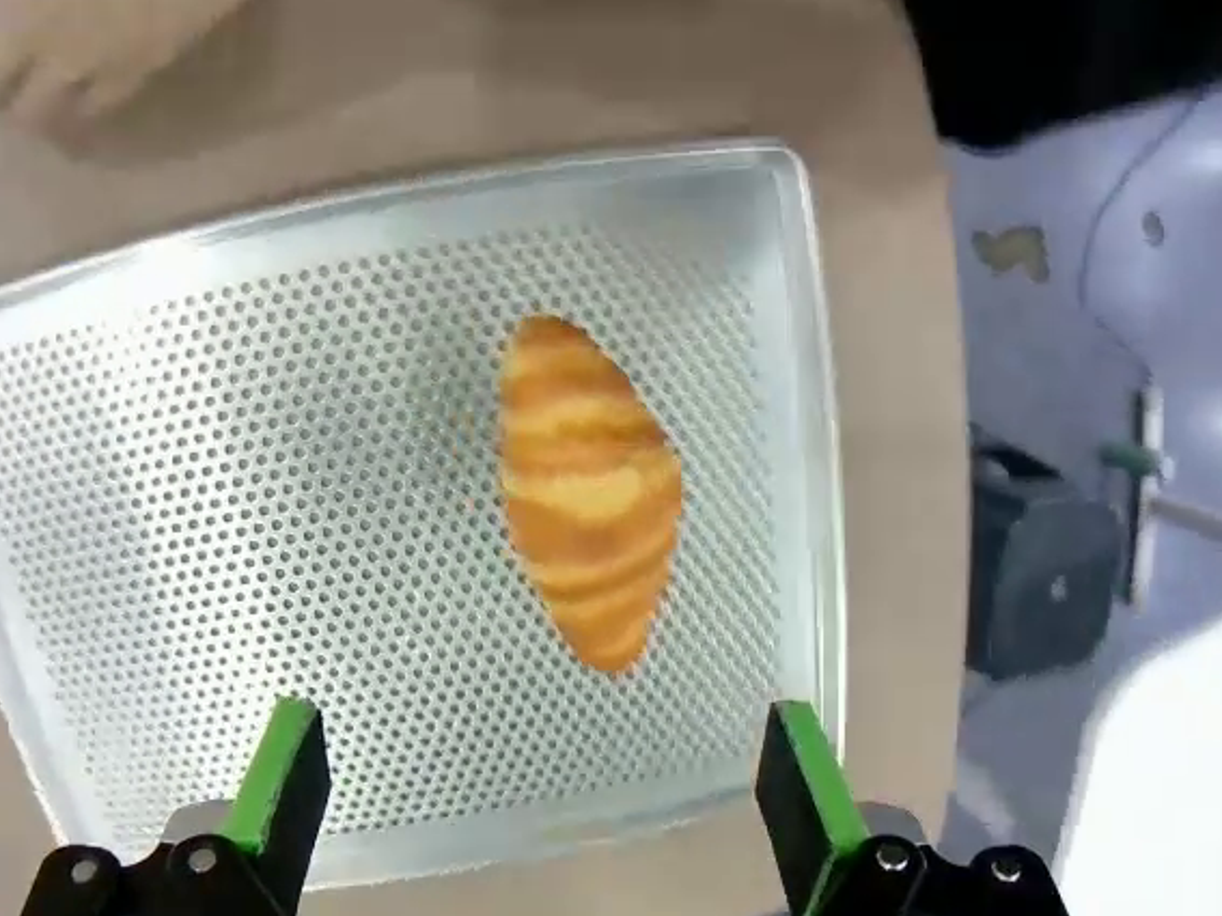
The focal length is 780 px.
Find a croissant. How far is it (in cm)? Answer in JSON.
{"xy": [589, 460], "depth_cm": 27.5}
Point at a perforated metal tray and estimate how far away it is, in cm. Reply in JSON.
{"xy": [210, 442], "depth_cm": 30.1}
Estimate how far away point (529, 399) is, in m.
0.281
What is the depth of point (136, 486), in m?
0.300
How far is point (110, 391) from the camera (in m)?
0.290
